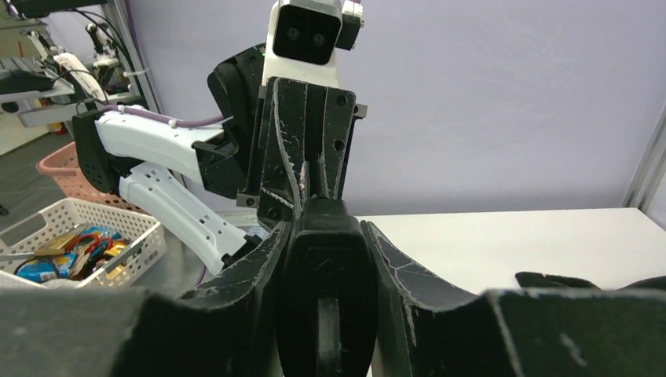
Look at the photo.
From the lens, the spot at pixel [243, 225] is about 78 centimeters away.
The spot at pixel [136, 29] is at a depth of 62 centimeters.
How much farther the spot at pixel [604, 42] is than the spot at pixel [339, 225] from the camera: 49 centimeters.
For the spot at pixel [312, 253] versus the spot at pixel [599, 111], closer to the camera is the spot at pixel [312, 253].
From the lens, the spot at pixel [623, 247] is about 62 centimeters away.
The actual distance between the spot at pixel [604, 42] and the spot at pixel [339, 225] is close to 73 centimeters.
